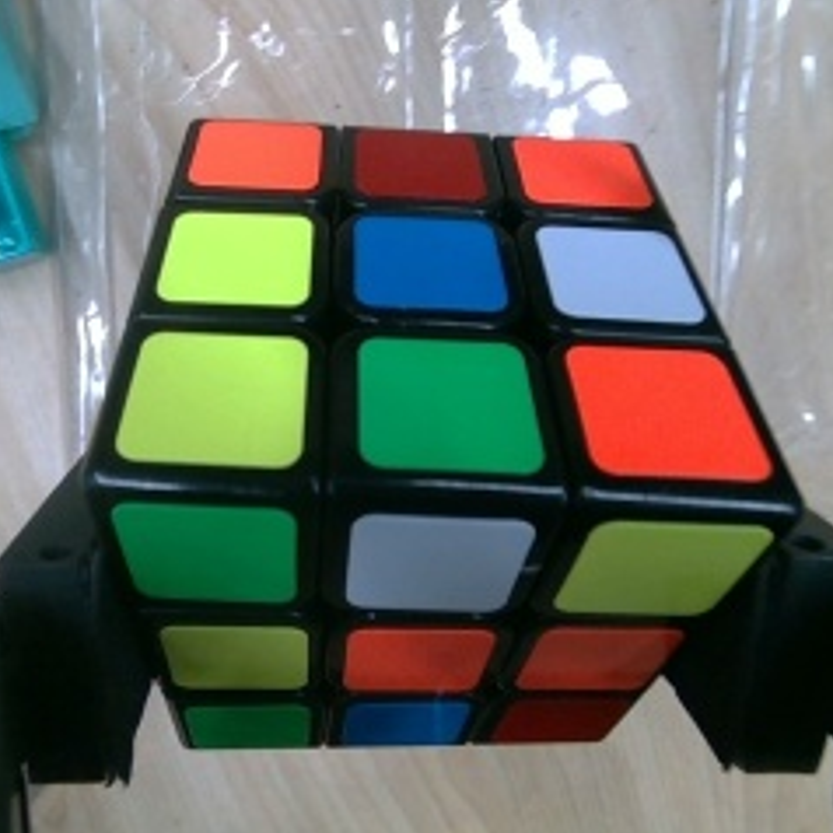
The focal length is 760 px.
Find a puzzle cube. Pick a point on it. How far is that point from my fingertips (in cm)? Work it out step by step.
Where the fingertips would meet: at (391, 461), depth ~ 11.2 cm
Puzzle cube: at (414, 446), depth ~ 6.7 cm
Ahead = object depth - fingertip depth = 6.7 - 11.2 = -4.5 cm
Right of the fingertips ~ -0.2 cm
Down from the fingertips ~ -0.4 cm
Total distance = sqrt(ahead**2 + right**2 + down**2) = sqrt((-4.5)**2 + (-0.2)**2 + (-0.4)**2) = 4.5 cm
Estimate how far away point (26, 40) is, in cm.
20.1
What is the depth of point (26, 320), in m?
0.22
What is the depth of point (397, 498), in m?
0.07
